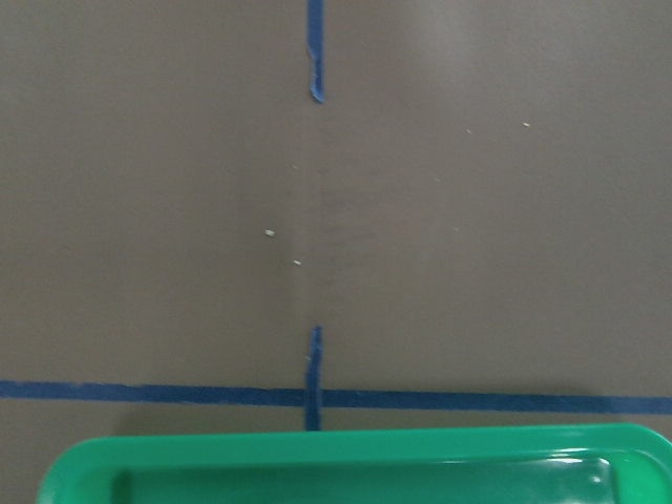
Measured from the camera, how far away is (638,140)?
29.6 centimetres

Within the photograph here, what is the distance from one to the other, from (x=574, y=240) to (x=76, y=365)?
0.980ft

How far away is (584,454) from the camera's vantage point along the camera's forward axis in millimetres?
247

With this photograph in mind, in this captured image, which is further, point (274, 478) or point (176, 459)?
point (274, 478)

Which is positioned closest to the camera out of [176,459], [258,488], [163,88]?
[176,459]

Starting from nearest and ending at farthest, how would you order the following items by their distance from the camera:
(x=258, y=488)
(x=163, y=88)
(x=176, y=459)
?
(x=176, y=459) < (x=258, y=488) < (x=163, y=88)

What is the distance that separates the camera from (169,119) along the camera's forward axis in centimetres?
29.3

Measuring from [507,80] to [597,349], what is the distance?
0.554 ft

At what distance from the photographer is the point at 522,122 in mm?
296

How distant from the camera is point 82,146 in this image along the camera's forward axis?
0.291m

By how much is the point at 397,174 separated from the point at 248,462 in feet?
0.584

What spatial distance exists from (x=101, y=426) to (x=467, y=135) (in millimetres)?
271

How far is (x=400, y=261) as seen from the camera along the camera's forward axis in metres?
0.287

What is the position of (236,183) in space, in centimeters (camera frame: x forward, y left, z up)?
(29.0, 5.9, 4.3)

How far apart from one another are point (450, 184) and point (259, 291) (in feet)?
0.425

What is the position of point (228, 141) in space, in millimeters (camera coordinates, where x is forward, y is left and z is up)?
(292, 65, 68)

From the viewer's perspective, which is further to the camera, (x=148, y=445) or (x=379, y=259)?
(x=379, y=259)

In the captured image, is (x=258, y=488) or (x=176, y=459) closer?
(x=176, y=459)

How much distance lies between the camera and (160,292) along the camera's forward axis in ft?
0.928

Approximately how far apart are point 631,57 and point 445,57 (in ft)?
0.380

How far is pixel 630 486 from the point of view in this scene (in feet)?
0.877

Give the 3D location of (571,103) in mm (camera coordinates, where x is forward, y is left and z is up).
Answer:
(298, -143, 92)

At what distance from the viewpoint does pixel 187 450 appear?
24.3 centimetres
